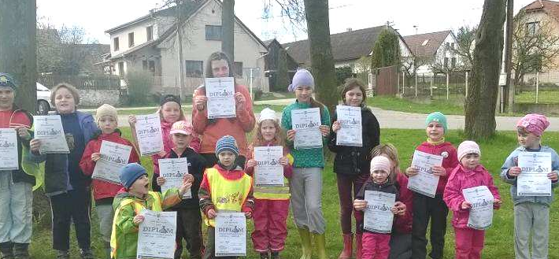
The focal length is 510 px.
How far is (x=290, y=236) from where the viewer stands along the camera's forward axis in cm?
634

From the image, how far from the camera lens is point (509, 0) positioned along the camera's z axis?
54.2 ft

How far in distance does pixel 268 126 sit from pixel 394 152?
1.27 metres

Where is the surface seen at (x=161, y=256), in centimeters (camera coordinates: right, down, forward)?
(-93, 100, 405)

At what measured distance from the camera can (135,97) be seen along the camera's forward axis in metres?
34.0

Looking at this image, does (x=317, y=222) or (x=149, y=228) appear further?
(x=317, y=222)

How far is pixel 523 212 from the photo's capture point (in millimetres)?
4721

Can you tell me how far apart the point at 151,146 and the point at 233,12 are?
1595 cm

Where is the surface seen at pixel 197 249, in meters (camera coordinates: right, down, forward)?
(-0.84, 1.22, 5.21)

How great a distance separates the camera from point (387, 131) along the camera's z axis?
47.4 ft

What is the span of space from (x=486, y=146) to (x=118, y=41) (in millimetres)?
44983

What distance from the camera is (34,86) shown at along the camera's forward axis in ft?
21.1

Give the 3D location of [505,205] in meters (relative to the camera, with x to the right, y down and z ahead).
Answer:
(3.41, 1.14, 7.57)

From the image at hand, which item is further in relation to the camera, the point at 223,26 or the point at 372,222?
the point at 223,26

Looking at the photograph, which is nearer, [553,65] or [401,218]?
[401,218]

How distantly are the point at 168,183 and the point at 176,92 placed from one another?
37.5 m

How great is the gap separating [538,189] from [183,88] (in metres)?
36.8

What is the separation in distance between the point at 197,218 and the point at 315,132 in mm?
1475

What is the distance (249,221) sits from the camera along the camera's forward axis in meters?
7.06

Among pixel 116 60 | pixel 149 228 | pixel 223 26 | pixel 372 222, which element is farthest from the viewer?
pixel 116 60

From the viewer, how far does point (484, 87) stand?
10932 millimetres

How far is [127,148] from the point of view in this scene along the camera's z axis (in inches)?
200

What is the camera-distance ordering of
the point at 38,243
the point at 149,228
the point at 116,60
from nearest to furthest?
the point at 149,228 < the point at 38,243 < the point at 116,60
